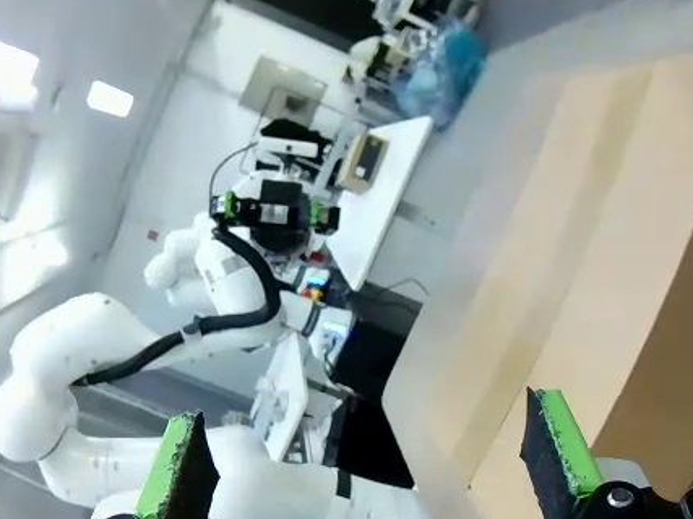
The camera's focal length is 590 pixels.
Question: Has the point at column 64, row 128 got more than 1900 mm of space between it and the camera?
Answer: yes

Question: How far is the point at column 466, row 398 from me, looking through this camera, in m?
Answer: 0.483 m

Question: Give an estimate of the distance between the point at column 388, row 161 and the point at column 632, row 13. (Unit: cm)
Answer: 135.5 cm

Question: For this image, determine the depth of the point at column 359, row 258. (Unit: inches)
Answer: 76.1 in

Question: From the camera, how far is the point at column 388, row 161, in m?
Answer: 2.062 m

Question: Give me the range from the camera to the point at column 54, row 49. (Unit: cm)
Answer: 292.3 cm

